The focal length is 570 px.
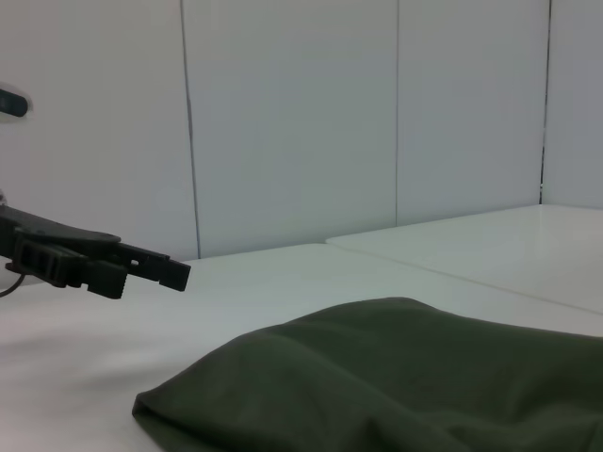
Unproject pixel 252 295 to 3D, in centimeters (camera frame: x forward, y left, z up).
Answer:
(63.8, 6.0, -7.6)

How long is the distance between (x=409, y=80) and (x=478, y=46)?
18.6 centimetres

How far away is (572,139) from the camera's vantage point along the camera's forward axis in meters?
1.19

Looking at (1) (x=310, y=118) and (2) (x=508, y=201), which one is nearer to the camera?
(1) (x=310, y=118)

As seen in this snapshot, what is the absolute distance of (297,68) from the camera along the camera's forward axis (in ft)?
2.95

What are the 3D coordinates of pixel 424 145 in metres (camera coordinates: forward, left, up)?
(1.067, -0.219, 0.153)

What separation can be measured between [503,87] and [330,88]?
424mm

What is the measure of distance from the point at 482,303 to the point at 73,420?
0.39 metres

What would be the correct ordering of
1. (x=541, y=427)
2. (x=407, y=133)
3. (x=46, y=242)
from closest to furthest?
(x=541, y=427)
(x=46, y=242)
(x=407, y=133)

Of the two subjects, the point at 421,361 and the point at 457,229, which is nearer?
the point at 421,361

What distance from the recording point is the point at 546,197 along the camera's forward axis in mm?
1257

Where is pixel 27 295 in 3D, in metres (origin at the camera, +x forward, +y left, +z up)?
(0.657, 0.318, -0.078)

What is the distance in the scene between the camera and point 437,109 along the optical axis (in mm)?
1073

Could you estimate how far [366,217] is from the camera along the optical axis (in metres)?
1.02

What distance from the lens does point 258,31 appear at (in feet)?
2.80

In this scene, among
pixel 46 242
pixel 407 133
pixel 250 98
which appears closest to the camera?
pixel 46 242

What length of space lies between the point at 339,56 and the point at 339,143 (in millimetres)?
140

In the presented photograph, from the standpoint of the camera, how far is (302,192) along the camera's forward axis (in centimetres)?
93.5

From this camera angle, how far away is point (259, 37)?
0.86 meters

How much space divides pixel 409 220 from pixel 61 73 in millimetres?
639

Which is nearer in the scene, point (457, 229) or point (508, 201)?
point (457, 229)

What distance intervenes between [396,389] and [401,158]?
714 mm

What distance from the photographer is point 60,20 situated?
2.324 ft
